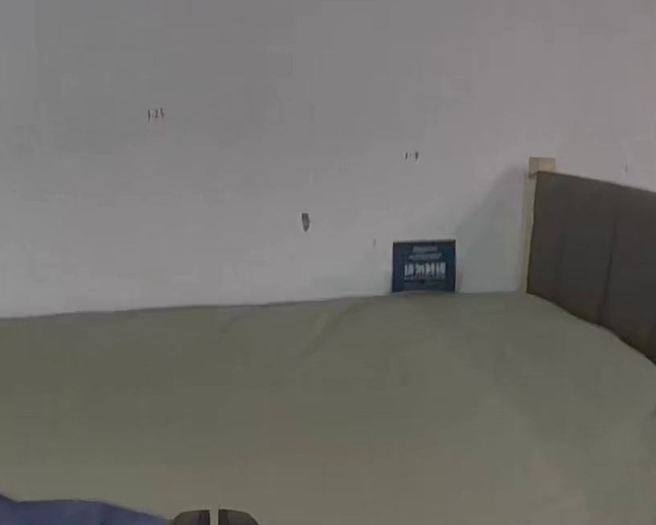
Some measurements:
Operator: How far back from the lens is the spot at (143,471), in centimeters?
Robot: 46.4 centimeters.
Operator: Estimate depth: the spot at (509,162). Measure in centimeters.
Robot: 115.3 centimeters.
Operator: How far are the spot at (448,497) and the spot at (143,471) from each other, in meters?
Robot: 0.348 meters.
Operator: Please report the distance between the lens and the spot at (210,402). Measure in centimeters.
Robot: 62.0 centimeters.
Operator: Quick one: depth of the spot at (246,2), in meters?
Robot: 0.951 meters.
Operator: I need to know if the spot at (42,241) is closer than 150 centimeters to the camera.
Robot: Yes.
